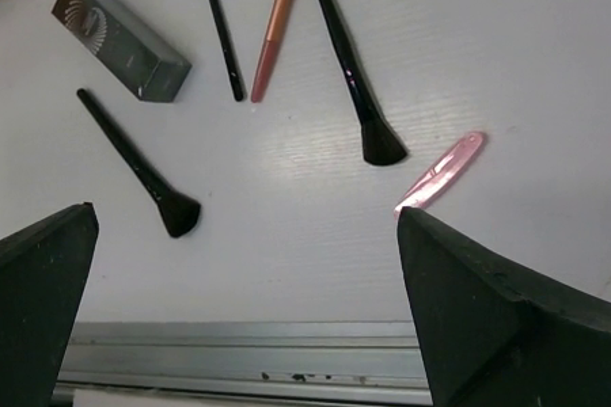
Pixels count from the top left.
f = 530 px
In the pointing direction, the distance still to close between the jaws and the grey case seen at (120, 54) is 27 cm.
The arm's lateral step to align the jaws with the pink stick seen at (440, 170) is 12 cm right.
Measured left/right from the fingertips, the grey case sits 12 cm left.
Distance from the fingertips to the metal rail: 33 cm.
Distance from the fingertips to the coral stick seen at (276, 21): 29 cm.
